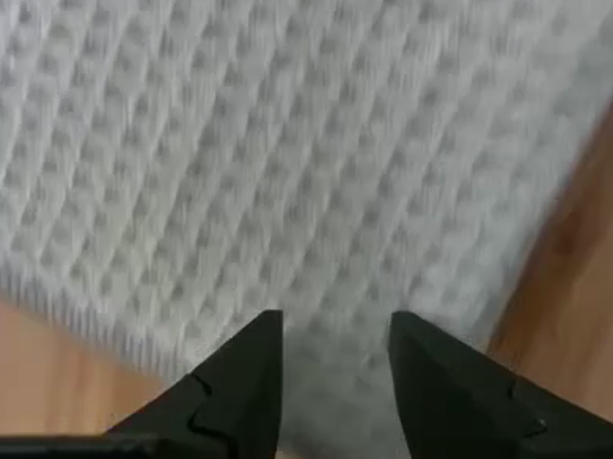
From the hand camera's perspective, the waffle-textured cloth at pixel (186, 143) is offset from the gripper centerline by 40 millimeters up.
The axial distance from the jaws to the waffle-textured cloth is 8 millimeters.
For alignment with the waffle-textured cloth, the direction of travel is left.
